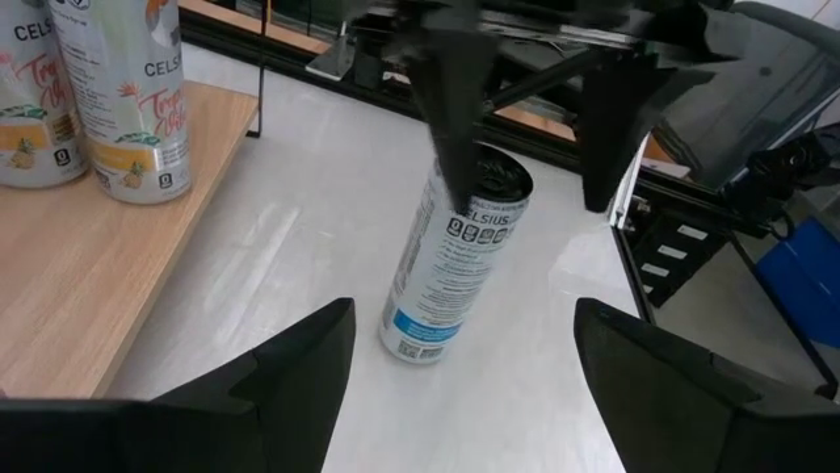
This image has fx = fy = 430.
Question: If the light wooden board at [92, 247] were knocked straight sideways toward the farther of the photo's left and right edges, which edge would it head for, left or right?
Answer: right

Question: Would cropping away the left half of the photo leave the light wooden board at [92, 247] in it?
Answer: no

